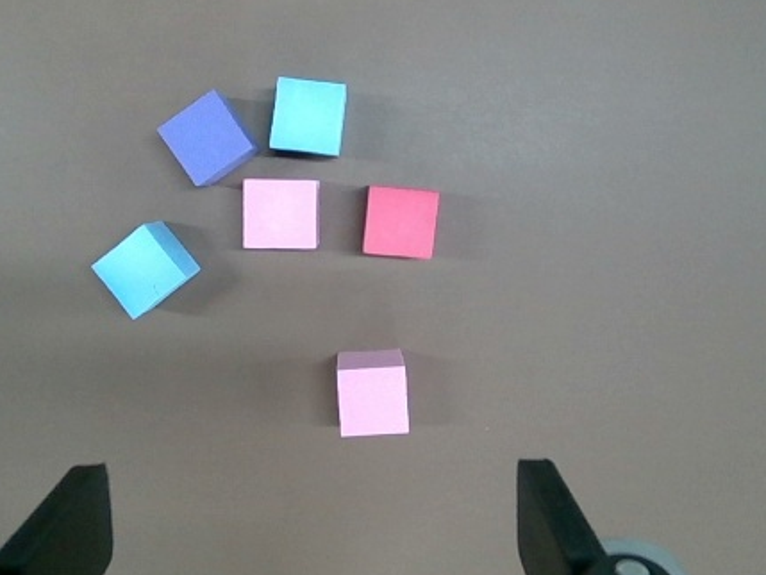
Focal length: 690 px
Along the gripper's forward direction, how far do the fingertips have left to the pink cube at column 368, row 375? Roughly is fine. Close to 17 in.
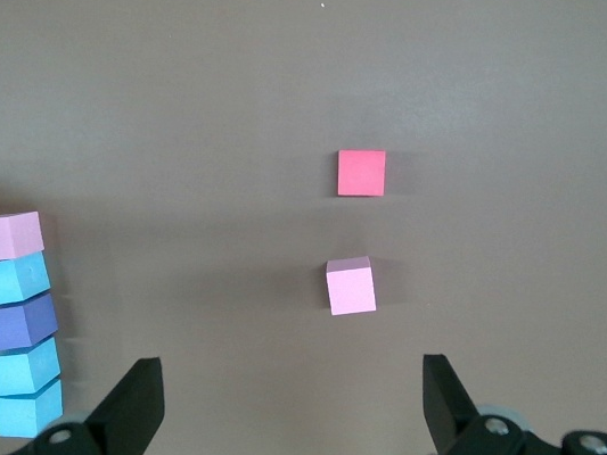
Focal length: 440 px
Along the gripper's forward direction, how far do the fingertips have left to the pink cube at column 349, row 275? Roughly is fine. Close to 16 in.
